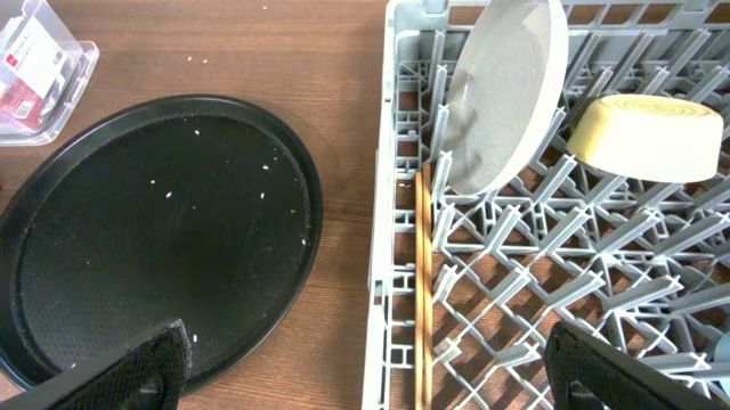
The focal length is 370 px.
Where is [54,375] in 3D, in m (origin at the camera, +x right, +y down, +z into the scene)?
(-0.294, 0.164, 0.350)

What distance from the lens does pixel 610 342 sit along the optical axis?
324 millimetres

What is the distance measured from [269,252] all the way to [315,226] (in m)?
0.057

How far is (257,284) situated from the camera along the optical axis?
0.377 m

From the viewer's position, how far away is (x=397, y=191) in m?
0.418

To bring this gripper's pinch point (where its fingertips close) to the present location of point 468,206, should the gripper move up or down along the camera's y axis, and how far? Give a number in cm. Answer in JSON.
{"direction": "up", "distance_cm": 3.2}

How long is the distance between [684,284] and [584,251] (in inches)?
3.75

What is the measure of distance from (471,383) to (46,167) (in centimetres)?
53.6

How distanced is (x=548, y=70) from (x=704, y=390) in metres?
0.285

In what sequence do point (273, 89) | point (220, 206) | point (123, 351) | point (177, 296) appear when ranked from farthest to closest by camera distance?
point (273, 89) → point (220, 206) → point (177, 296) → point (123, 351)

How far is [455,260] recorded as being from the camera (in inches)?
13.94

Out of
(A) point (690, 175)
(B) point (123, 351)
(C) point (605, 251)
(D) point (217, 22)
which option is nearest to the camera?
(B) point (123, 351)

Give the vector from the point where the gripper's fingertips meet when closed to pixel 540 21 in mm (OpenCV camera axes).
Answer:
(131, -170, 175)

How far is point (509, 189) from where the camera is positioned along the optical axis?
404 mm

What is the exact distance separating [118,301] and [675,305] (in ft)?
1.748

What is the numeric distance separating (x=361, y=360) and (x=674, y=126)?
0.332 m

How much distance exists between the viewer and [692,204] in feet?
1.224

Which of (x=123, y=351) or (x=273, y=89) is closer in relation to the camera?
(x=123, y=351)

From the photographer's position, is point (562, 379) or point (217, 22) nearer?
point (562, 379)

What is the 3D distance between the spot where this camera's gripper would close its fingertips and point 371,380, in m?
0.167

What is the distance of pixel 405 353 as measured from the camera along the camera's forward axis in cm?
32.2

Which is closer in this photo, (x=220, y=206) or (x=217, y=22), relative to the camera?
(x=220, y=206)

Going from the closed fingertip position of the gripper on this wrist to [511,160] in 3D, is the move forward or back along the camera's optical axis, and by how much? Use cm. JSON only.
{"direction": "forward", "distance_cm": 17.9}

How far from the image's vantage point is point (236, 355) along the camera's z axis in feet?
1.107

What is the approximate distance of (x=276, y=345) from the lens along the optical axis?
35.1 centimetres

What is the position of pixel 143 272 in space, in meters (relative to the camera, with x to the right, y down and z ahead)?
(-0.233, 0.074, 0.392)

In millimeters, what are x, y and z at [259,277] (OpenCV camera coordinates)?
(-105, 76, 381)
